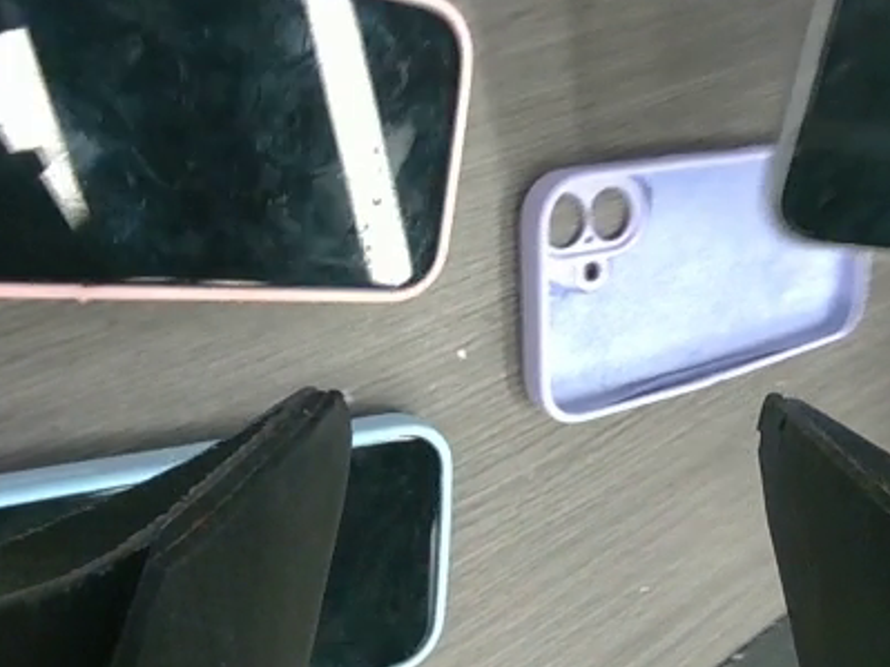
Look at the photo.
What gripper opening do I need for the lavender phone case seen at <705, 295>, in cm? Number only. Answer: 7.8
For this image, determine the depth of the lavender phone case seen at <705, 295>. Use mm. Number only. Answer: 299
